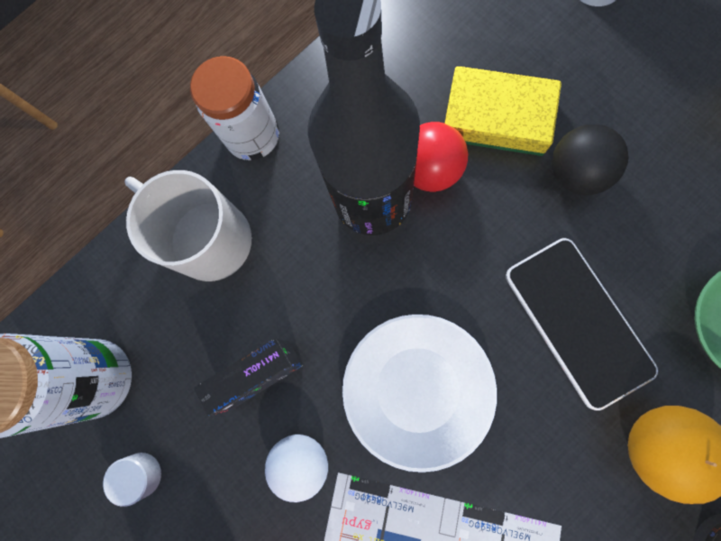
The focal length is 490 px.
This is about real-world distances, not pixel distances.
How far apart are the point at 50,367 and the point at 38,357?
0.037 ft

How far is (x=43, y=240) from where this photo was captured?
59.35 inches

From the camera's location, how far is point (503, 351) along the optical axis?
47.8 centimetres

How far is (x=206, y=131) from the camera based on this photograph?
1.535 meters

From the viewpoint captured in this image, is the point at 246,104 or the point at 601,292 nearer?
the point at 246,104

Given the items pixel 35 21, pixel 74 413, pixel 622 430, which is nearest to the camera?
pixel 74 413

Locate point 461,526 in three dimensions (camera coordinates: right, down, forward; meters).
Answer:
(0.094, 0.237, 0.453)

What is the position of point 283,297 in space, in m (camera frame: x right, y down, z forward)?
(-0.079, 0.027, 0.502)

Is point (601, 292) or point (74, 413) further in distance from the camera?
point (601, 292)

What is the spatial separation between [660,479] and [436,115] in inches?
15.52

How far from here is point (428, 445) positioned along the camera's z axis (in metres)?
0.457

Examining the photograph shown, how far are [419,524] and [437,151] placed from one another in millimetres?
346

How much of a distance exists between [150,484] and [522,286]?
0.401 m

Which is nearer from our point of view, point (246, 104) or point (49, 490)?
point (246, 104)

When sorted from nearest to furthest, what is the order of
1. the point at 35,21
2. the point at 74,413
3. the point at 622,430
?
the point at 74,413, the point at 622,430, the point at 35,21

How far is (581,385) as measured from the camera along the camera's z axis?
460 mm

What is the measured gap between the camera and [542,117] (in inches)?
19.12

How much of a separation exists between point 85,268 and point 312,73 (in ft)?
1.065

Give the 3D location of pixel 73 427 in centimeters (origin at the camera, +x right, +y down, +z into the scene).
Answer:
(-29.0, 15.9, 49.4)

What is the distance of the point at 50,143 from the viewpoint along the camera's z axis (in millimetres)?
1564

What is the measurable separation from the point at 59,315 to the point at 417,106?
441 millimetres

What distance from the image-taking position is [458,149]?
45.6cm

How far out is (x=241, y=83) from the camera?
0.432 m
